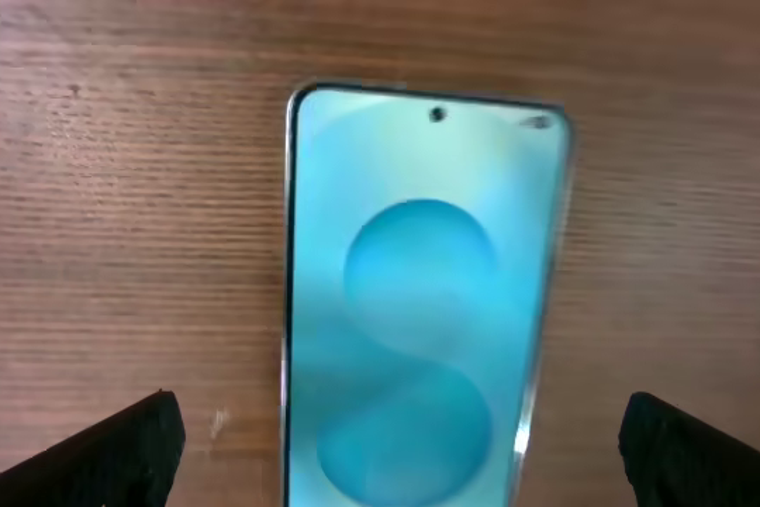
The phone sideways from the fingers: how far?
Should be 0.6 cm right.
how far till the fingertips are even with the phone
3.9 cm along the approach axis.
